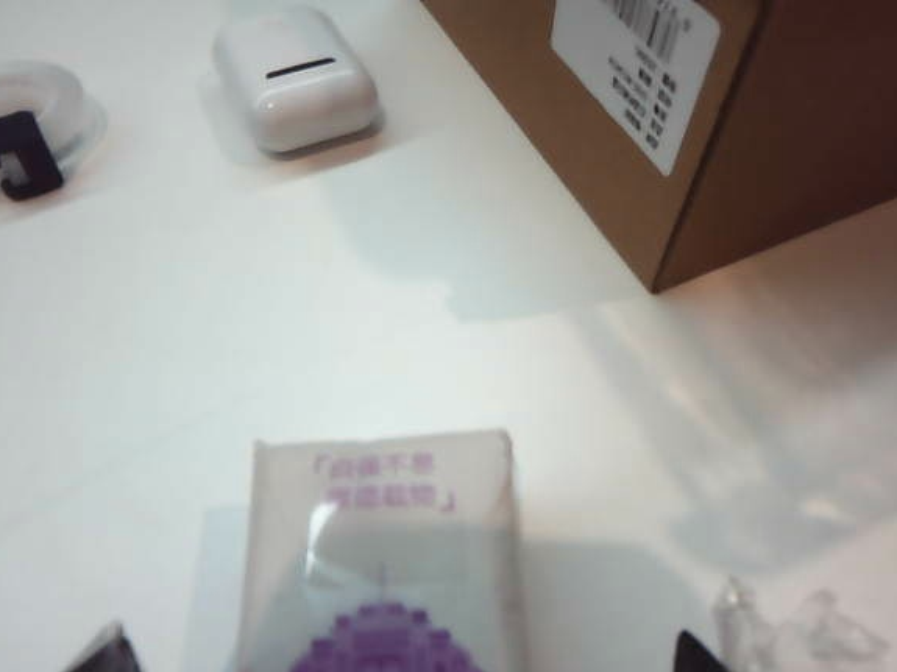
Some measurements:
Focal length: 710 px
distance left right from fingers to the box located at (819, 113)? Report lengths in mm. Answer: Right: 92 millimetres
Relative to the claw's center line in the wrist camera, how far up or down is the box located at (819, 113)? Report lengths in mm. Answer: Up: 52 millimetres
How far does the hand need to go straight ahead to be even with the box located at (819, 113)? Report lengths in mm. Answer: Approx. 117 millimetres
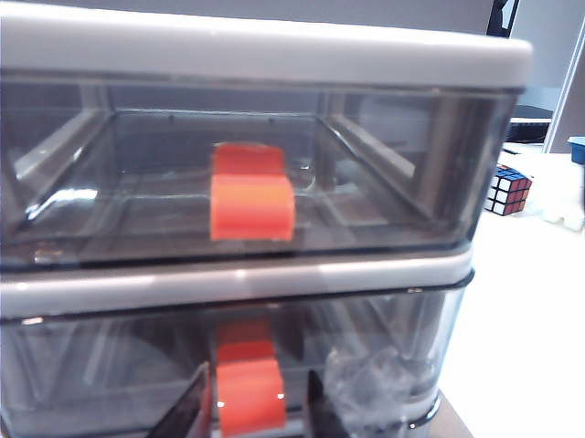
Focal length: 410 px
distance left right from fingers to the white lid located at (161, 34)? Report lengths in mm. Answer: Left: 17 millimetres
Relative to the claw's center line in the wrist camera, how far up or down is the white lid located at (161, 34)? Report lengths in mm. Answer: Up: 72 millimetres
How far does the hand need to go straight ahead to be even with the white lid located at (161, 34)? Report lengths in mm. Answer: Approx. 20 millimetres
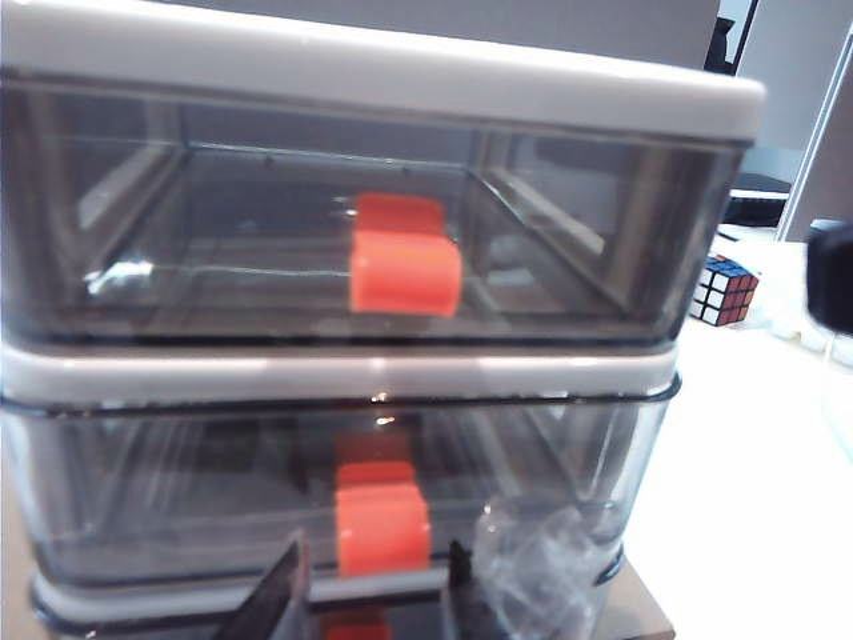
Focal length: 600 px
distance left right from fingers to the white lid located at (128, 40)? Report lengths in mm. Answer: Left: 34 millimetres
Relative to the claw's center line in the wrist camera, how far up or down is the white lid located at (128, 40)? Report lengths in mm. Answer: Up: 72 millimetres
How far does the hand need to go straight ahead to be even with the white lid located at (128, 40)? Report lengths in mm. Answer: Approx. 29 millimetres
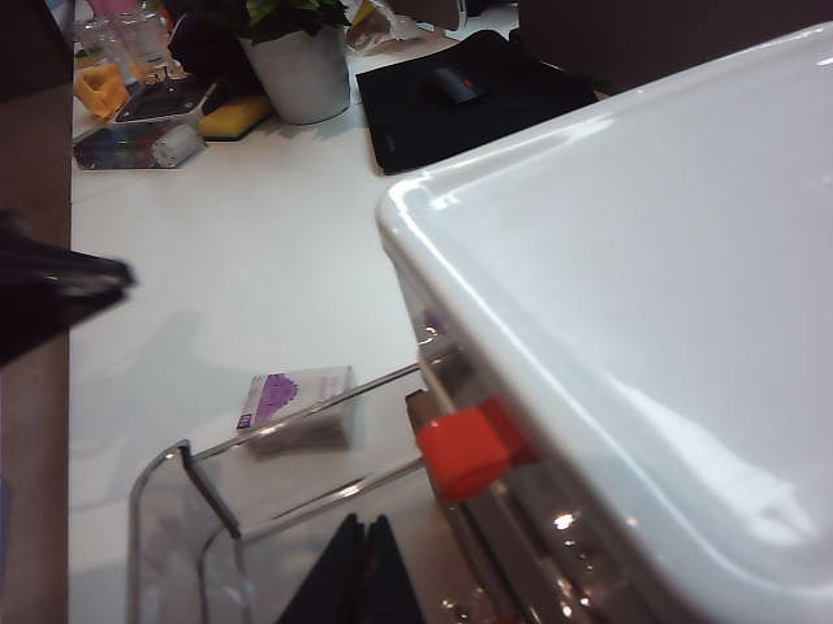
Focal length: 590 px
distance left right from fingers to the white lid? Report lengths in mm. Answer: Right: 50 millimetres
Relative to the claw's center line in the wrist camera, how far up or down is the white lid? Report lengths in mm. Answer: Up: 28 millimetres
How far does the hand need to go straight ahead to be even with the white lid? Report lengths in mm. Answer: Approx. 48 millimetres
